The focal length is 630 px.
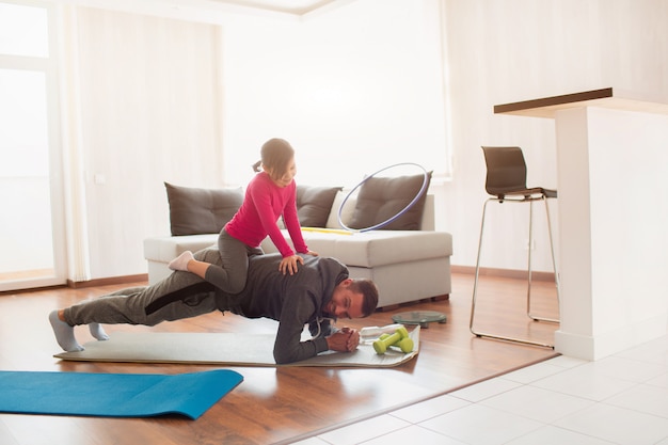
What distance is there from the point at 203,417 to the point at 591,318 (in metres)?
1.82

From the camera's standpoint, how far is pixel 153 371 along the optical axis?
2984mm

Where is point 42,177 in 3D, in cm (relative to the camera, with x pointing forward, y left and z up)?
(616, 285, 44)

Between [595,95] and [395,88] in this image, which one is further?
[395,88]

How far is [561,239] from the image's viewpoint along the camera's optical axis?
3.09 metres

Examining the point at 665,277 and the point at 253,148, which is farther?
the point at 253,148

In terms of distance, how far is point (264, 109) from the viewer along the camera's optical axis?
24.9ft

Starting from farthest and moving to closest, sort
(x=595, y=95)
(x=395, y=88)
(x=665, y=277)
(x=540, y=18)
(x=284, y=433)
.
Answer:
(x=395, y=88) > (x=540, y=18) > (x=665, y=277) > (x=595, y=95) > (x=284, y=433)

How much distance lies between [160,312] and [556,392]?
184 cm

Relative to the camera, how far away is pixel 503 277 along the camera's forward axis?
5.68 metres

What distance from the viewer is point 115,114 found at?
21.5 ft

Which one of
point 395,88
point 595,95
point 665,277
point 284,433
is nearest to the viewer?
point 284,433

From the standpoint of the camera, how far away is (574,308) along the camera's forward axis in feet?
9.94

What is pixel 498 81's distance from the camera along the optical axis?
564 cm

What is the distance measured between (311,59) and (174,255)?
11.1ft

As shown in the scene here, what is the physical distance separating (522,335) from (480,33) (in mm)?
3280

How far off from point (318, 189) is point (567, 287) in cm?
302

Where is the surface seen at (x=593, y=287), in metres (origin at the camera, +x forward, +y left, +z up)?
(2.97, -1.22, -0.31)

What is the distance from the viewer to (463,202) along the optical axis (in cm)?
598

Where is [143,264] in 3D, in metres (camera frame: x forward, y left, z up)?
(6.72, 2.03, -0.44)

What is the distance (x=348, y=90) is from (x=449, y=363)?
442 cm

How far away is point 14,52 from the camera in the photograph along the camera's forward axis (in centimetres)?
601

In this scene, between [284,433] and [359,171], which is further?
[359,171]
